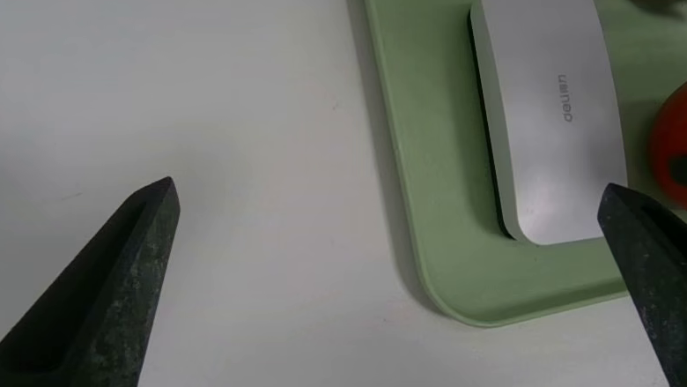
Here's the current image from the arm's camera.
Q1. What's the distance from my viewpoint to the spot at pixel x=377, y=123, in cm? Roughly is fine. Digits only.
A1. 28

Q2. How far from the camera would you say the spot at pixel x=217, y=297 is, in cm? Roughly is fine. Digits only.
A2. 25

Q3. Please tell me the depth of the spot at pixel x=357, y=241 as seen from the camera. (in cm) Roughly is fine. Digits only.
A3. 27

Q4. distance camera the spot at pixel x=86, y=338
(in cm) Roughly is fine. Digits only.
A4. 8

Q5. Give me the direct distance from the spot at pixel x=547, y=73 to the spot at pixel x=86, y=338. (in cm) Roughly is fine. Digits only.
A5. 24

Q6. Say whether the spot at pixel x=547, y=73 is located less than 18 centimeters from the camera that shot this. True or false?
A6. False.

